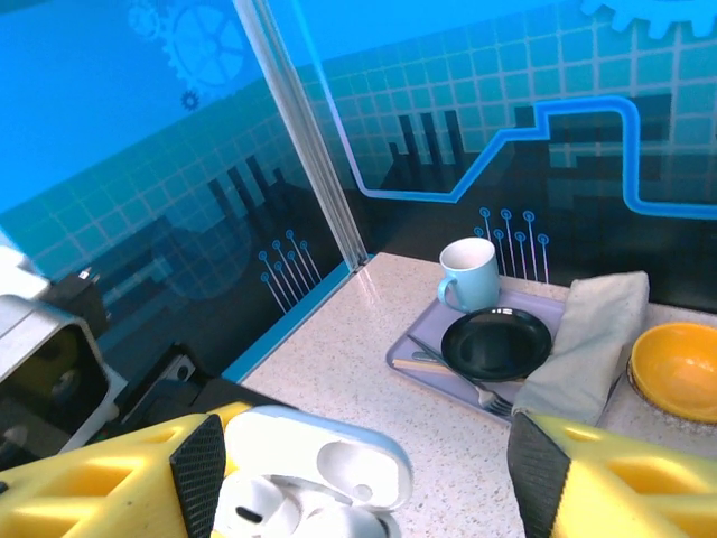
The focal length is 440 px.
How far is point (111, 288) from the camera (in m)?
0.66
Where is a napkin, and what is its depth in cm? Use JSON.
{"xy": [603, 318], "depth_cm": 56.1}
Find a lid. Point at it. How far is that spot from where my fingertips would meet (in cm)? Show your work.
Where the fingertips would meet: at (366, 436), depth ≈ 9.3 cm
Lid: at (356, 462), depth ≈ 12.6 cm
Ahead = object depth - fingertip depth = 12.6 - 9.3 = 3.3 cm
Right of the fingertips ≈ -0.2 cm
Down from the fingertips ≈ 2.0 cm
Distance = √(ahead² + right² + down²) = √(3.3² + (-0.2)² + 2.0²) = 3.9 cm
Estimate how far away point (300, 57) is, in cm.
76.5
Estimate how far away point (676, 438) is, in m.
0.46
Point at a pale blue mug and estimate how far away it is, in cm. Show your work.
Pixel: (472, 283)
Edges: (468, 238), (468, 312)
Size in the image = 312 - 238 = 74 px
Physical size ≈ 11.6 cm
Depth = focal length · physical size / size in the image = 440 · 11.6 / 74 = 69.0 cm
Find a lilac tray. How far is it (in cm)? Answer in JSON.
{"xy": [429, 327], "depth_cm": 71.1}
